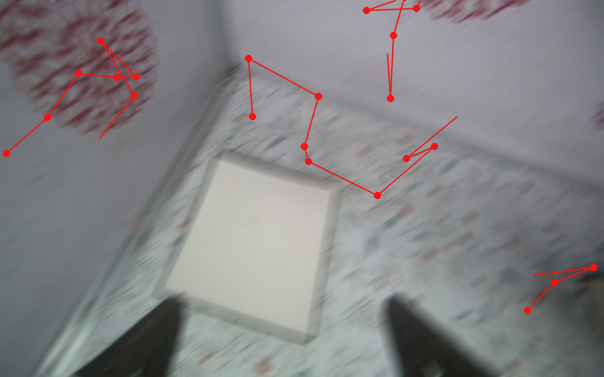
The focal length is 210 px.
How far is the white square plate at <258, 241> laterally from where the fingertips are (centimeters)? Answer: left by 3.8 centimeters
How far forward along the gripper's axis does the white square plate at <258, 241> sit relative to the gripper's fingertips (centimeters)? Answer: 20.0 centimeters
